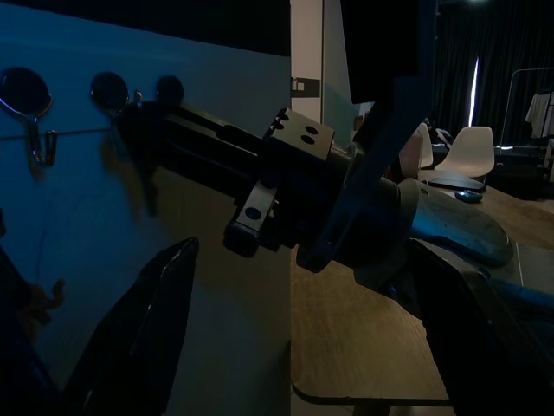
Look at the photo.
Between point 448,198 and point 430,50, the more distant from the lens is point 448,198.
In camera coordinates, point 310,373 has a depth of 14 inches.
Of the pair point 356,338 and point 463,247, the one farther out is point 356,338.
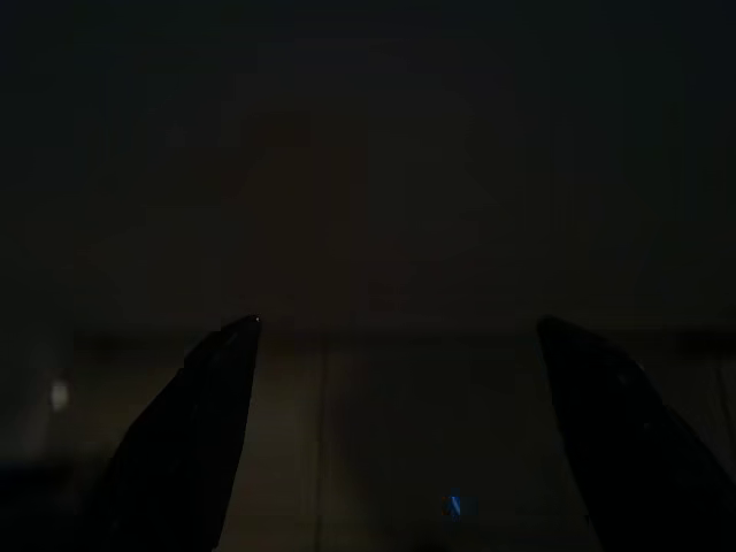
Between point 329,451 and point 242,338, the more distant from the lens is point 329,451.
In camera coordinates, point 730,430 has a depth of 24 inches.
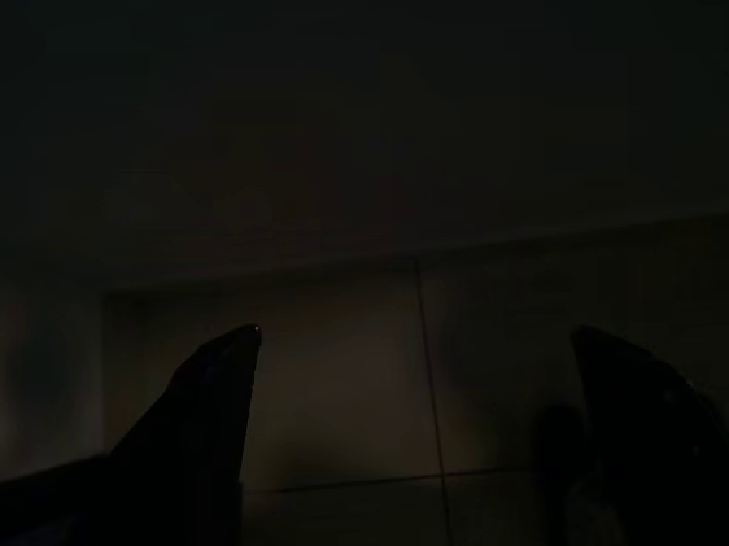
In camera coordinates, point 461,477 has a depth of 24 inches.
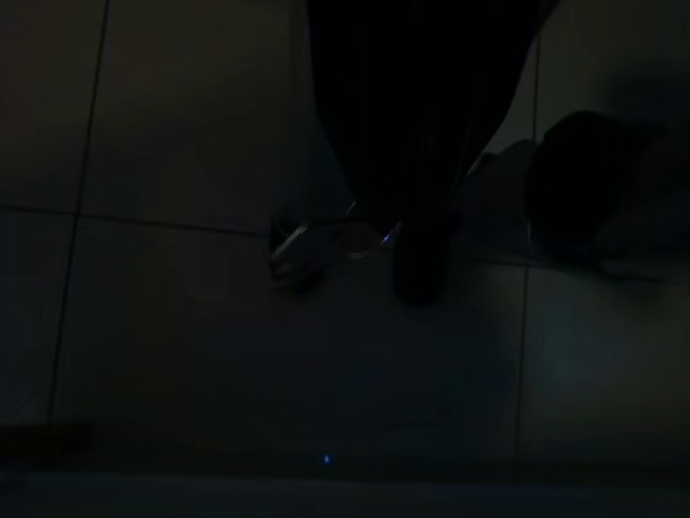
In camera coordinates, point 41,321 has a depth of 22 inches.
